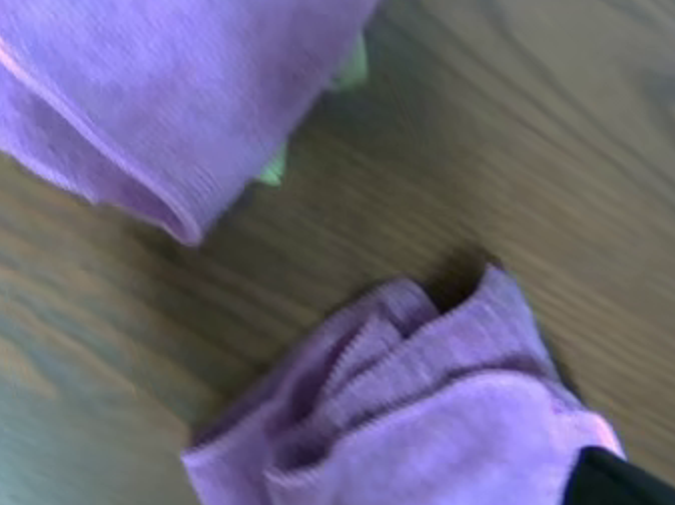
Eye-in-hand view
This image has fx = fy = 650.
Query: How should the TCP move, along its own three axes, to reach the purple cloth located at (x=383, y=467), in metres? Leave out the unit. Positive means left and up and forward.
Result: -0.042, -0.098, 0.101
